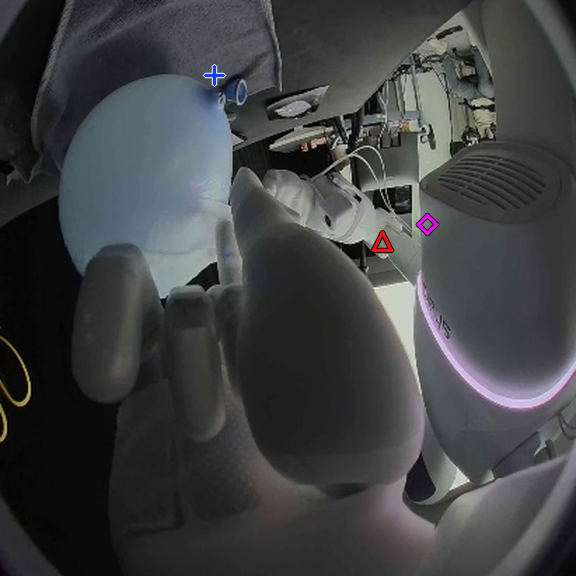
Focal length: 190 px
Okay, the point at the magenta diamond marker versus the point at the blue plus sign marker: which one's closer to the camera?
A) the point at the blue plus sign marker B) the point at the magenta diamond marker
A) the point at the blue plus sign marker
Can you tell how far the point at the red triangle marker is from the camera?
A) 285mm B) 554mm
B) 554mm
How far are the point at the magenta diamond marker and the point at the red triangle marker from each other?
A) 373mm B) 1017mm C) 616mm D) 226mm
A) 373mm
